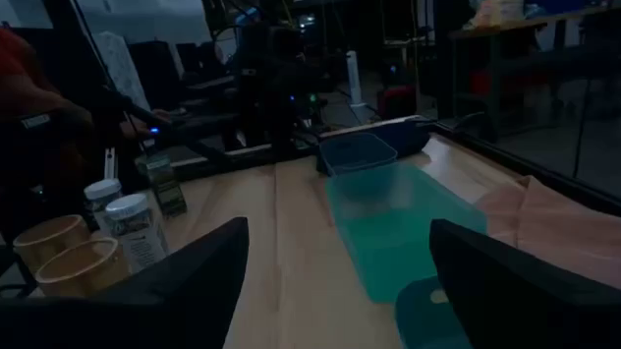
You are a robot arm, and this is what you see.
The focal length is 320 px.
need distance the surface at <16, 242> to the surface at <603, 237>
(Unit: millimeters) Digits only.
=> 571
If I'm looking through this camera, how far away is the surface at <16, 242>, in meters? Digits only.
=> 0.312
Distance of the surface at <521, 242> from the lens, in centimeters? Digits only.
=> 31.9
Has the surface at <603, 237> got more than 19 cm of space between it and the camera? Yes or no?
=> Yes.
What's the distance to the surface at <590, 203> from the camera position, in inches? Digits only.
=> 14.8
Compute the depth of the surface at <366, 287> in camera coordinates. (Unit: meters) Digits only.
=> 0.307
